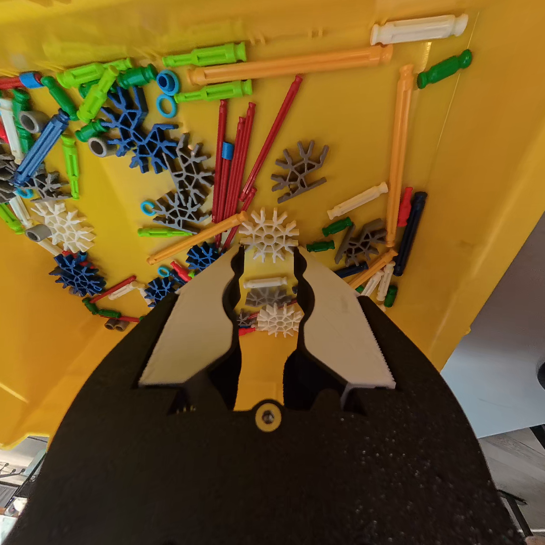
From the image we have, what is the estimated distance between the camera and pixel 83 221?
0.156 metres

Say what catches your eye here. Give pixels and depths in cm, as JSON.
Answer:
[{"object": "white snowflake connector", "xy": [267, 234], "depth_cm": 14.7}, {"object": "orange rod", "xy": [197, 237], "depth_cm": 14.5}]

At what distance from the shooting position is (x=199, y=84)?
0.106 metres

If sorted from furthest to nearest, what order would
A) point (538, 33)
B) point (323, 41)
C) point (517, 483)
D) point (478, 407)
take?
point (517, 483)
point (478, 407)
point (323, 41)
point (538, 33)

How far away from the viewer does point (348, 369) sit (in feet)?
0.219

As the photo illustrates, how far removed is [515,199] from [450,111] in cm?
5.2

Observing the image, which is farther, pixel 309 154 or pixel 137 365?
pixel 309 154

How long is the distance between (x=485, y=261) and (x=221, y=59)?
0.457ft

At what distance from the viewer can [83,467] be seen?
4.7 centimetres

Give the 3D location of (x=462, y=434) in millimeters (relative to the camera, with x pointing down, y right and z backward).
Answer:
(37, 44, -53)

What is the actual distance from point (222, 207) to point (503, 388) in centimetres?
32.5

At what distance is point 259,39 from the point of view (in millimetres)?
93

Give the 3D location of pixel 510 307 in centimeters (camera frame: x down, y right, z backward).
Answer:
(2.6, 17.9, -17.2)

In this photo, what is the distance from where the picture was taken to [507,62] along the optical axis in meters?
0.077

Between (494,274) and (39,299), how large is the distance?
0.918 ft

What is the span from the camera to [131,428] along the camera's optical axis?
53 mm

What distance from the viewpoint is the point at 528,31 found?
7.0cm
